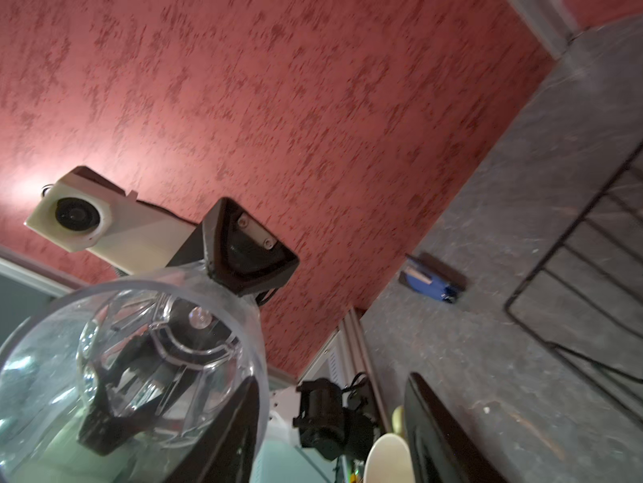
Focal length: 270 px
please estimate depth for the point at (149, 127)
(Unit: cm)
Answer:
55.3cm.
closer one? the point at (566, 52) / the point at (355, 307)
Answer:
The point at (566, 52).
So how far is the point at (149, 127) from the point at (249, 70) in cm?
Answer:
23.0cm.
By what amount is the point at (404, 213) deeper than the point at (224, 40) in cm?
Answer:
15.6cm.
